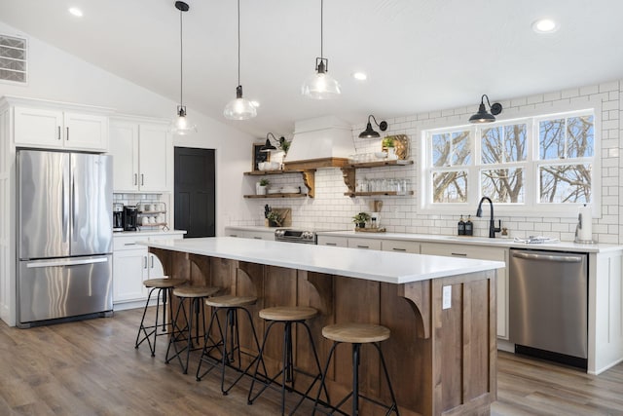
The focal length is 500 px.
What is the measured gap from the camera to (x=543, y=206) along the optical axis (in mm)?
4801

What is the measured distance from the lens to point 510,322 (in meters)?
4.32

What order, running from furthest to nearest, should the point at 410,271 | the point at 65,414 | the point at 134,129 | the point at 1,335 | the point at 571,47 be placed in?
1. the point at 134,129
2. the point at 1,335
3. the point at 571,47
4. the point at 65,414
5. the point at 410,271

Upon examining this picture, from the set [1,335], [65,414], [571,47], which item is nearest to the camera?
[65,414]

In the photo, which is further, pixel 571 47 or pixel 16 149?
pixel 16 149

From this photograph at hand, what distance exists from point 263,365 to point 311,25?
291 centimetres

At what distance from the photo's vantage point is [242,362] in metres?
3.91

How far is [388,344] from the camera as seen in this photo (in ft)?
9.39

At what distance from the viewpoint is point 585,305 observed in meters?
3.86

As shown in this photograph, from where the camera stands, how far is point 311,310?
124 inches

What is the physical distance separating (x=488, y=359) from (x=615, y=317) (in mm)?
1762

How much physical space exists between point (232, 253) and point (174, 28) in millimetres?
2818

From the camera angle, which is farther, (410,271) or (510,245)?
(510,245)

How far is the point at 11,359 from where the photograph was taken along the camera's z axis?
419cm

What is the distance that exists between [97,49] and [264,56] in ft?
7.30

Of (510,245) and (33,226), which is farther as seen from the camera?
(33,226)

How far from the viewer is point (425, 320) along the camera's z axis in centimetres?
259

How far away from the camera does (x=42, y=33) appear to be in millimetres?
5945

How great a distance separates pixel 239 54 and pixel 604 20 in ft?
10.8

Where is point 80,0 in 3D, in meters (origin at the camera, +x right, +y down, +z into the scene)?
(-2.30, -2.07, 4.95)

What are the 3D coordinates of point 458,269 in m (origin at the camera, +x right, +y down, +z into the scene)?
(0.80, 0.33, 2.68)

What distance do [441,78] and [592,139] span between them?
1.47 meters

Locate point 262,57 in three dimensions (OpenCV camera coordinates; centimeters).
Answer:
(-52, -159, 527)
